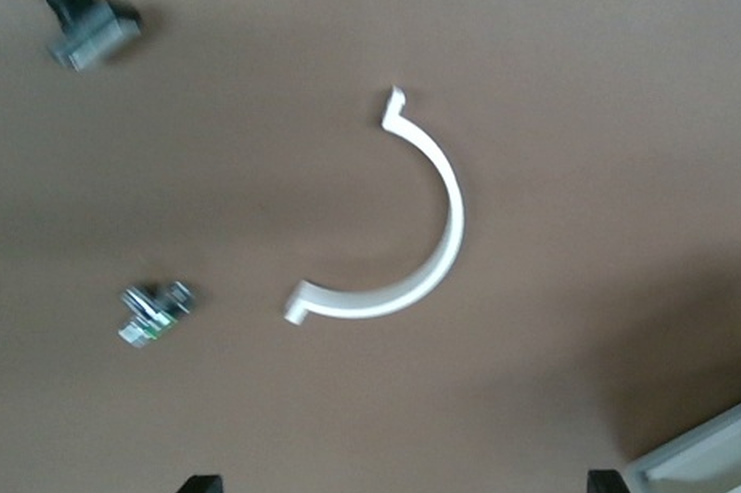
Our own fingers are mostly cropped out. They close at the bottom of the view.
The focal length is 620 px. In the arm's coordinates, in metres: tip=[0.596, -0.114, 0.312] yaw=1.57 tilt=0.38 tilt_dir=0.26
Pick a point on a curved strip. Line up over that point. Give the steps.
Curved strip: pixel (455, 232)
Going straight down, the gripper lands at: (386, 148)
Offset right in the picture ≈ 0.048 m
Offset up in the picture ≈ -0.065 m
Picture right, in the arm's axes = (cos(yaw), sin(yaw)) = (cos(1.57), sin(1.57)) = (0.001, 1.000)
Picture up, in the arm's axes = (-sin(yaw), cos(yaw)) = (-1.000, 0.001)
Move = offset right × picture right + offset up × picture up = 0.048 × (0.001, 1.000) + (-0.065) × (-1.000, 0.001) = (0.065, 0.048) m
Goal = tip + move = (0.596, -0.114) + (0.065, 0.048) = (0.661, -0.066) m
Length of the move = √(0.065² + 0.048²) = 0.081 m
Already lined up (within 0.02 m)? 0.081 ≥ 0.02, so no
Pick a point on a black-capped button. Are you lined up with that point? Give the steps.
Black-capped button: pixel (84, 13)
Going straight down, the gripper lands at: (386, 148)
Offset right in the picture ≈ -0.177 m
Offset up in the picture ≈ 0.099 m
Picture right, in the arm's axes = (cos(yaw), sin(yaw)) = (cos(1.57), sin(1.57)) = (0.001, 1.000)
Picture up, in the arm's axes = (-sin(yaw), cos(yaw)) = (-1.000, 0.001)
Move = offset right × picture right + offset up × picture up = -0.177 × (0.001, 1.000) + 0.099 × (-1.000, 0.001) = (-0.099, -0.177) m
Goal = tip + move = (0.596, -0.114) + (-0.099, -0.177) = (0.497, -0.291) m
Length of the move = √((-0.099)² + (-0.177)²) = 0.203 m
Lined up (within 0.02 m)? 0.203 ≥ 0.02, so no
